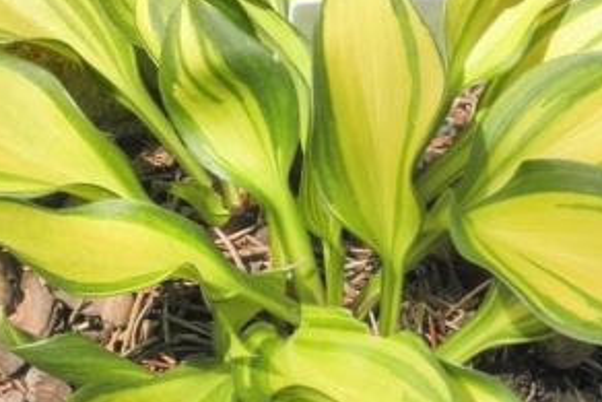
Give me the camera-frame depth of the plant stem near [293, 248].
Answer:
47.3 cm.
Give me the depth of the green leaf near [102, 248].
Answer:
42.5 cm.
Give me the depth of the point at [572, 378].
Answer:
50.1 cm.
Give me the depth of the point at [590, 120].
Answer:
44.6 cm.
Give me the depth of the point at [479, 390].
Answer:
42.7 cm.
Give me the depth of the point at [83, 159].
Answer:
46.0 cm.
